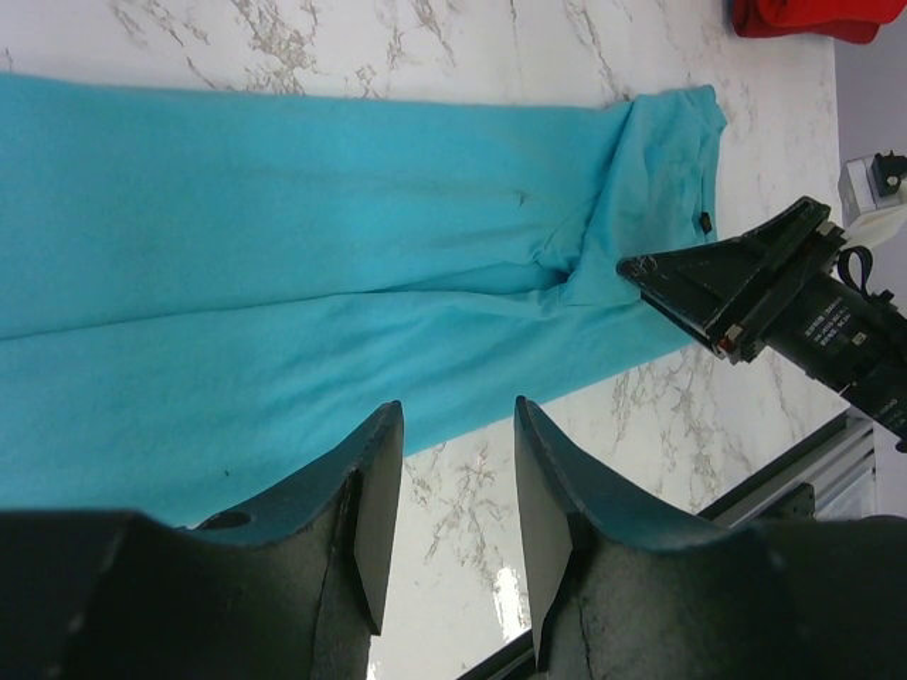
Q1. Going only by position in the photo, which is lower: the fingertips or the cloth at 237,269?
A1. The fingertips

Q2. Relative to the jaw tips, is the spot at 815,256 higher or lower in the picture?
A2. Higher

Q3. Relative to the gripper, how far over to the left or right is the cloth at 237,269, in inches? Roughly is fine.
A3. Left: 4 in

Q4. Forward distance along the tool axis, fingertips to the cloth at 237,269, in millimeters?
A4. 124 mm

